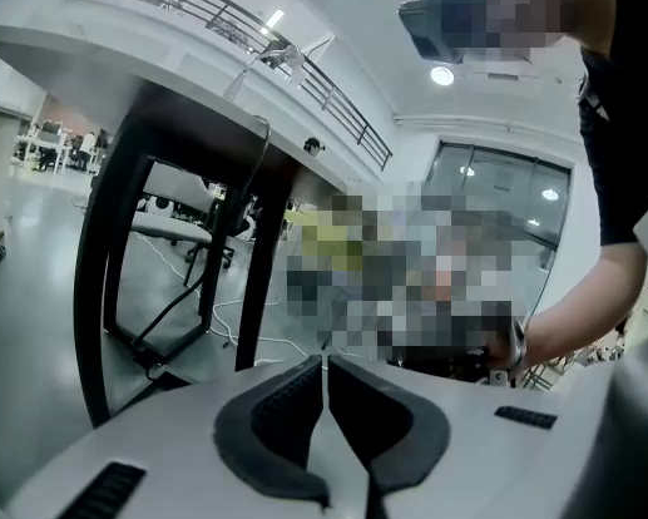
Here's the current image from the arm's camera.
1. Tell me how far into the scene the table located at (x=193, y=119) sits, measured from the camera.
0.15 meters.
2. is the surface at (x=265, y=107) nearer to camera compared to the surface at (x=179, y=282)
Write 1 for yes and 0 for no.
0
3. Depth reading at the surface at (x=425, y=174)?
4.20 meters.
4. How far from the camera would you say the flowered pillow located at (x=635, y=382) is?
Not in view.
